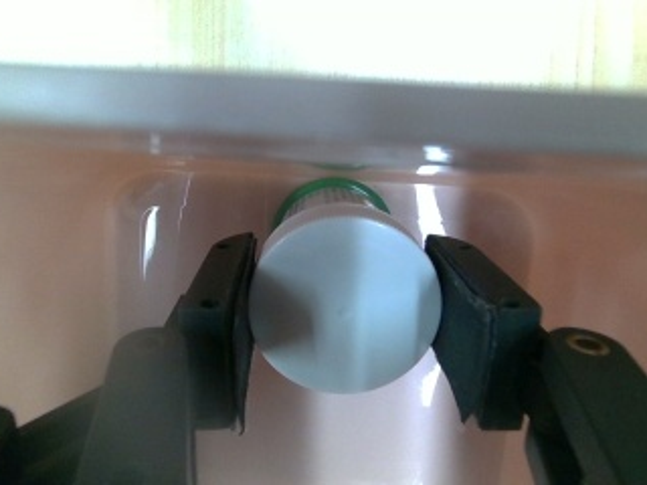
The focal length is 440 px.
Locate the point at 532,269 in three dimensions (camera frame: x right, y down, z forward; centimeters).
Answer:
(7.1, 0.9, 15.2)

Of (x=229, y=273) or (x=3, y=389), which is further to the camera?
(x=3, y=389)

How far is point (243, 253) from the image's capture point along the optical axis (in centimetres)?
9.3

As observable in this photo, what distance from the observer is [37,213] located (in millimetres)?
152

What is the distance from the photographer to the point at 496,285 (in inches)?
3.08

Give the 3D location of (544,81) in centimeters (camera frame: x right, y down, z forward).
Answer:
(7.1, -5.1, 14.3)

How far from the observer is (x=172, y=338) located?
0.225ft

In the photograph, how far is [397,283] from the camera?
81 mm

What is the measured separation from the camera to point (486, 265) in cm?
8.6

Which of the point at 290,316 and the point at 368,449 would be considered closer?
the point at 290,316

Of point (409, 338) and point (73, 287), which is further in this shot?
point (73, 287)

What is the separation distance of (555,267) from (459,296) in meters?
0.089

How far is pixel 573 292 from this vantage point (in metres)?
0.154

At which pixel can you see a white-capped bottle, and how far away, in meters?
[344,304], 0.081 meters

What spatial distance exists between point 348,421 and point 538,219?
0.318 feet

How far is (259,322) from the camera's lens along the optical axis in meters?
0.083

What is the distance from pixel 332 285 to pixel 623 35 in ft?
0.433

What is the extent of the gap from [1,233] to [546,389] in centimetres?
17.5
